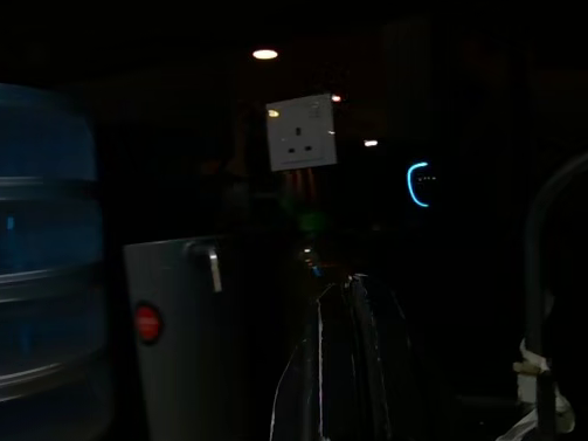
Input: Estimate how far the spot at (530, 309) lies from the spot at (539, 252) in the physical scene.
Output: 5.1 centimeters
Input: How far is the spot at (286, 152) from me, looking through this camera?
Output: 54.8 centimeters
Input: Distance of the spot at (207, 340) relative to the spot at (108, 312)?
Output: 20.2 centimeters
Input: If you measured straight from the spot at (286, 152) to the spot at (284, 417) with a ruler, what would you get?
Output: 48.9 centimeters
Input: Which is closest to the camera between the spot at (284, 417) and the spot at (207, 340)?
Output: the spot at (284, 417)
